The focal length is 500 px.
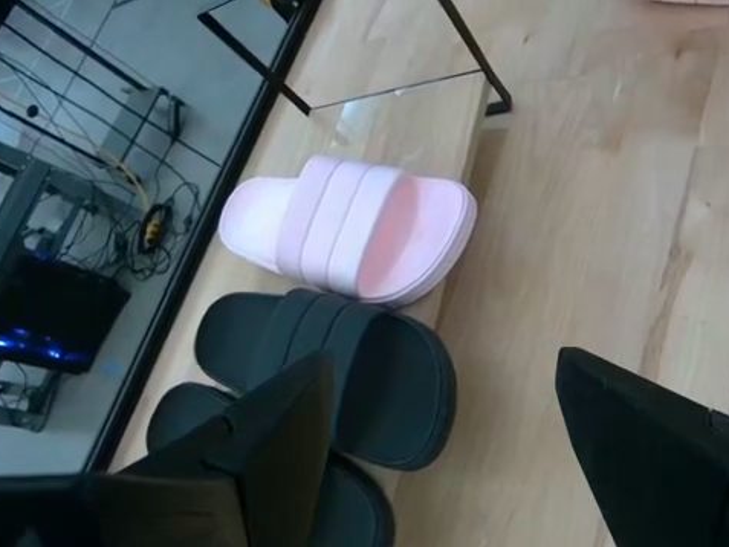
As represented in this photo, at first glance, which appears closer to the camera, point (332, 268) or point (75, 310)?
point (332, 268)

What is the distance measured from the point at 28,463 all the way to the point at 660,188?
114.58 inches

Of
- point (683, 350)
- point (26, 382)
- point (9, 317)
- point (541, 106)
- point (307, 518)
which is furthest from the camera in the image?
point (26, 382)

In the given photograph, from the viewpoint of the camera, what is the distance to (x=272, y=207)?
41.5 cm

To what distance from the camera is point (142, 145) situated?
2.878 meters

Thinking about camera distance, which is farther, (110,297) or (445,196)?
(110,297)

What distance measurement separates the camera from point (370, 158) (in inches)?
16.65

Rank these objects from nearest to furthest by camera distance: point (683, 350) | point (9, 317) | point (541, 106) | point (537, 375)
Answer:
point (683, 350) < point (537, 375) < point (541, 106) < point (9, 317)

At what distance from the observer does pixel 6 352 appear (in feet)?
7.169

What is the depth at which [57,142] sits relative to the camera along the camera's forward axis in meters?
2.667

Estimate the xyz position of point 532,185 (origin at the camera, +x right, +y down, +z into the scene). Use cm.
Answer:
(12.9, -6.7, 37.1)

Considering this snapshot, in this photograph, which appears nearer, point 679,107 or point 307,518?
point 307,518

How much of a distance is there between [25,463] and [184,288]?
2.464m

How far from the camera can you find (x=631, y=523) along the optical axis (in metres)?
0.075

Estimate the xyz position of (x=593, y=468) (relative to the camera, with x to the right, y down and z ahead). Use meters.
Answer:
(0.041, 0.035, 0.086)

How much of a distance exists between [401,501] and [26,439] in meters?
2.825

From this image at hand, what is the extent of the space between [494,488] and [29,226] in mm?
2889

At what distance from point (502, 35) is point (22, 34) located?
3.097 metres

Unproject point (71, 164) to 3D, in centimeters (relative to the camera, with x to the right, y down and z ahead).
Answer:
(-153.3, -57.2, 268.4)

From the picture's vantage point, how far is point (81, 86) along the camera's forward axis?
2.873 metres

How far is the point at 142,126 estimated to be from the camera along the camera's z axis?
2.844 m

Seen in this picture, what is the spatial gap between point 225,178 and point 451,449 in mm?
439

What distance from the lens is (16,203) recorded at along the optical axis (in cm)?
230.5
